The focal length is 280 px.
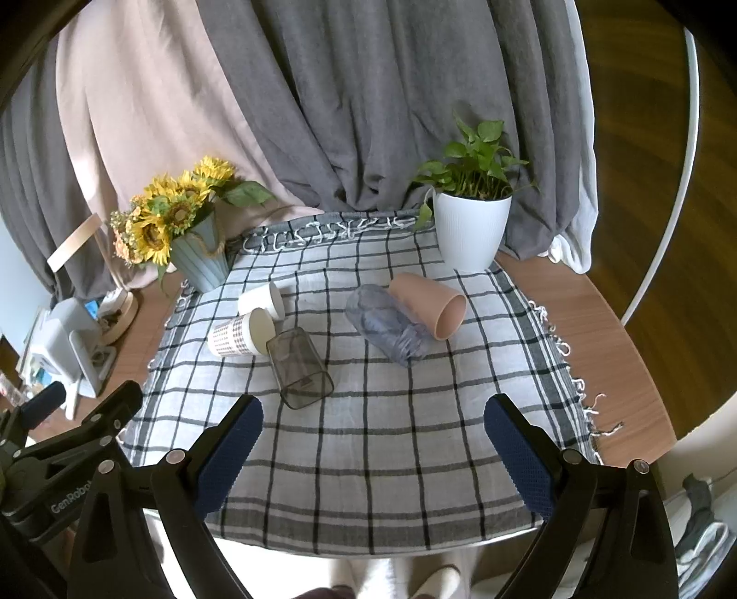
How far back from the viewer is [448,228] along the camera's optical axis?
451 mm

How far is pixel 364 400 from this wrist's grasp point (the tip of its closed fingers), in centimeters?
23.2

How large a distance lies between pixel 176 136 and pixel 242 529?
0.722 meters

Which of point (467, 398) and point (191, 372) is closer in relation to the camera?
point (467, 398)

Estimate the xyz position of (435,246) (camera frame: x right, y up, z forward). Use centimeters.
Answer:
(12.9, 14.5, 56.8)

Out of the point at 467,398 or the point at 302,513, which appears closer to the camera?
the point at 302,513

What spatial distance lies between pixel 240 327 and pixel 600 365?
54.4 centimetres

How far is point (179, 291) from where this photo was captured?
581mm

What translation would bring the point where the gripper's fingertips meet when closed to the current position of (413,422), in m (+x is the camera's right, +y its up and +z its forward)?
(0.048, -0.091, 0.193)

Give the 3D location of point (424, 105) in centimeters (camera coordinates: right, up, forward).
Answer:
(10.4, 42.4, 44.9)

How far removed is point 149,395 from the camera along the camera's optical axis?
37.3 cm

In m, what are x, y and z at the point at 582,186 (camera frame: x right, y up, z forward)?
(0.412, 0.255, 0.401)

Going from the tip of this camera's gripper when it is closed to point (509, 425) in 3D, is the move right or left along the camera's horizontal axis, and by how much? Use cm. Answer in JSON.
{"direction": "right", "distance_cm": 4.6}

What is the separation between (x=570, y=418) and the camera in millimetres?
284

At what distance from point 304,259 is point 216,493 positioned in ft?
1.823

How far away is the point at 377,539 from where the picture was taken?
22.8cm

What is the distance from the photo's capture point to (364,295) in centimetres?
41.4

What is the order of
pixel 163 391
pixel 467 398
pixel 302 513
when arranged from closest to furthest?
pixel 302 513
pixel 467 398
pixel 163 391

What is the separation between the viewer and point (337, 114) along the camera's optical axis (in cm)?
43.8

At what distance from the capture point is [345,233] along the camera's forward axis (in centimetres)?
62.0

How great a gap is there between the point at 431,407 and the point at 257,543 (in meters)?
0.273

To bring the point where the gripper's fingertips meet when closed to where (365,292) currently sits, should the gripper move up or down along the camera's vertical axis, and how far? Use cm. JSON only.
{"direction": "up", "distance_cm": 7.0}

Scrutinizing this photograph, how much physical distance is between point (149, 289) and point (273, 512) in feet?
2.294

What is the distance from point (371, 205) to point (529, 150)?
0.363 m

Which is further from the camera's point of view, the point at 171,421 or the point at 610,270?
the point at 610,270

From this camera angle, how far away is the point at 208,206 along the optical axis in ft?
1.542

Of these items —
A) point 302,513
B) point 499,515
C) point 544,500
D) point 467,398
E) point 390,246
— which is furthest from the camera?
point 390,246
